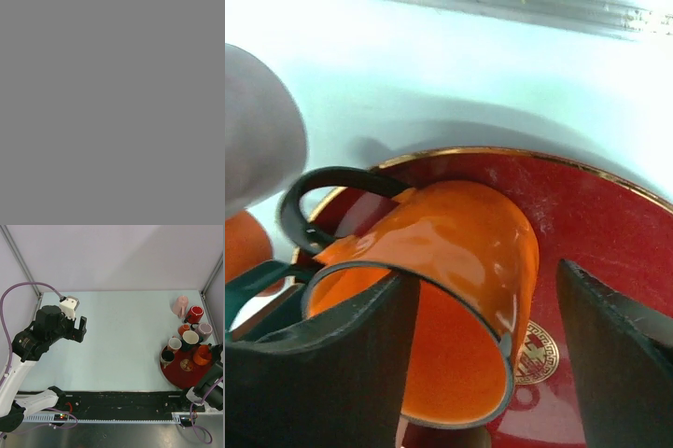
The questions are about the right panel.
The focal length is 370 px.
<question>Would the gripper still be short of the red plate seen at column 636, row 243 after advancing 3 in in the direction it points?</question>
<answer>No.</answer>
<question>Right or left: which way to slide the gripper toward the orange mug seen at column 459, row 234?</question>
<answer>Left.</answer>
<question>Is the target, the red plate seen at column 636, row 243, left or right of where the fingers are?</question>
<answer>Right.</answer>
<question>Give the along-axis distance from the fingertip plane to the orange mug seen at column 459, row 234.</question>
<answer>~7 mm.</answer>
